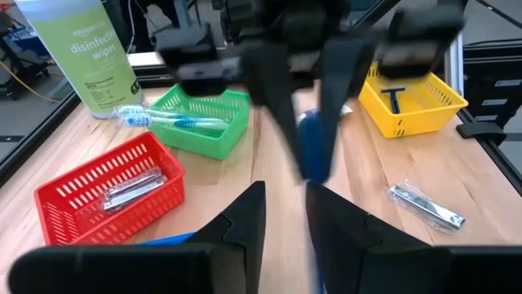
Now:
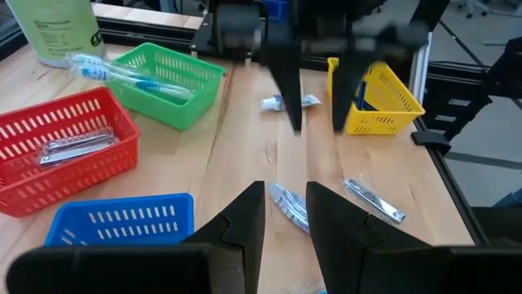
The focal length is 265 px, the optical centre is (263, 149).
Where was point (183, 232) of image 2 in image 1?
hidden
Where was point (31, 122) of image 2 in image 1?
[93, 173]
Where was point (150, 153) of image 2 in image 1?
[195, 187]
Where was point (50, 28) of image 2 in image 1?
[98, 87]
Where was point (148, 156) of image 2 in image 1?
[193, 189]
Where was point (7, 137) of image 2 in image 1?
[76, 189]
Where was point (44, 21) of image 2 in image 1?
[92, 82]
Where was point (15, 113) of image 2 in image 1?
[80, 168]
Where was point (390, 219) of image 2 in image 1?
[448, 224]
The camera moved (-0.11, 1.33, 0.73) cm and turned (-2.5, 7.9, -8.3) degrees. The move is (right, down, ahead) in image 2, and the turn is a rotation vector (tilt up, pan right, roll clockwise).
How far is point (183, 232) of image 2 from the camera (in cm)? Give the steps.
Match in image 1: hidden, so can't triangulate
Depth by eye: about 26.8 cm
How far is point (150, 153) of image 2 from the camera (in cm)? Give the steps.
Match in image 1: (195, 187)
Lens distortion: small
Corrected for the turn = (195, 187) rotated by (2.5, -7.9, 8.3) degrees = (151, 163)
Parallax in y = 163 - 153 = 10 px
Pixels from centre = 163 - 149 = 14 px
Depth = (focal length * move down - pixels from centre * move ahead) / parallax = (265 * 1.33 - 14 * 0.73) / 10 = (352.45 - 10.22) / 10 = 342.23 / 10 = 34.2 cm
